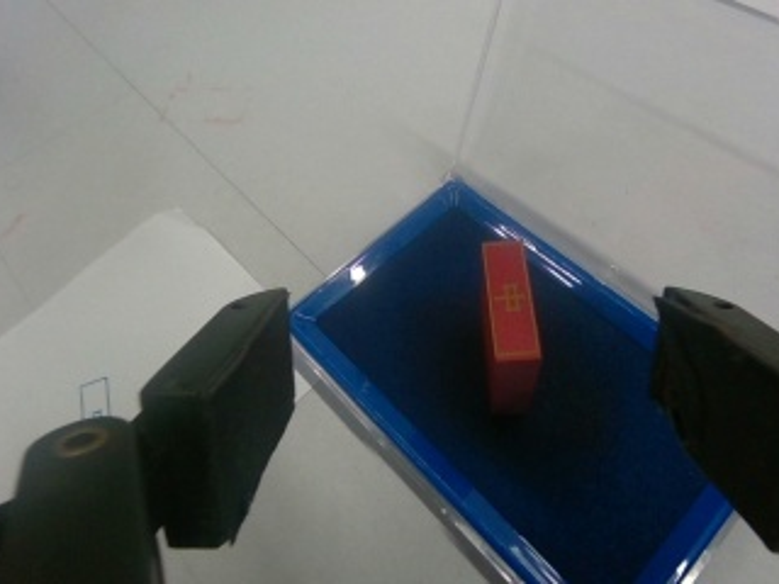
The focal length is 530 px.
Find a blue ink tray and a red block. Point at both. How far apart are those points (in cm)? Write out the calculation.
Blue ink tray: at (570, 480), depth ≈ 14.3 cm
Red block: at (510, 319), depth ≈ 11.8 cm
Offset across the image ≈ 4.9 cm
Depth offset = 14.3 − 11.8 = 2.5 cm
Total distance = √(offset across the image² + depth offset²) = √(4.9² + 2.5²) = 5.5 cm
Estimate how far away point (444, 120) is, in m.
0.237
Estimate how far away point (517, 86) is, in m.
0.244
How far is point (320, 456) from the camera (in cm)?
16.7
